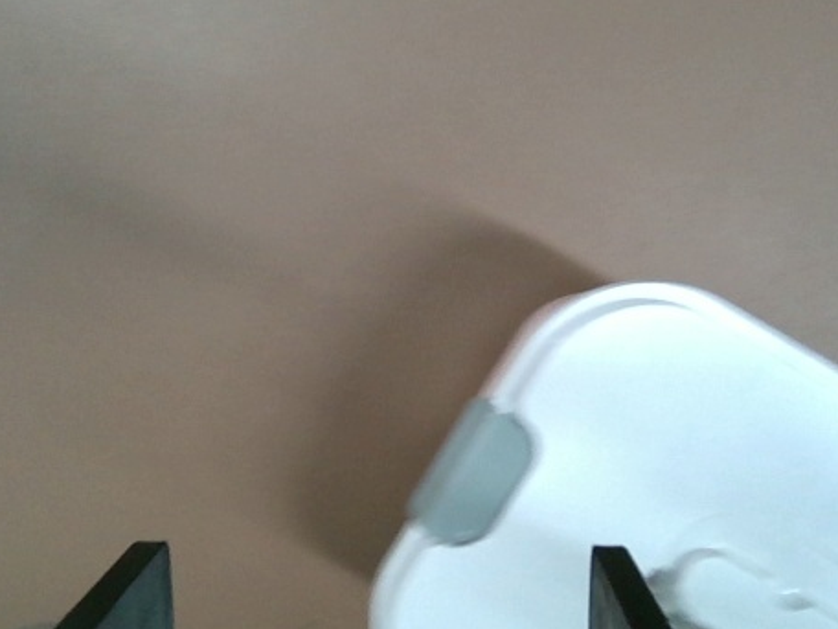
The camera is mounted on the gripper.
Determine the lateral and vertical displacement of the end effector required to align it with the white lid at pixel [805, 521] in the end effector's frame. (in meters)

right: 0.182 / down: 0.045

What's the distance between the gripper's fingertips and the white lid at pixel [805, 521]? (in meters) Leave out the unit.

0.242

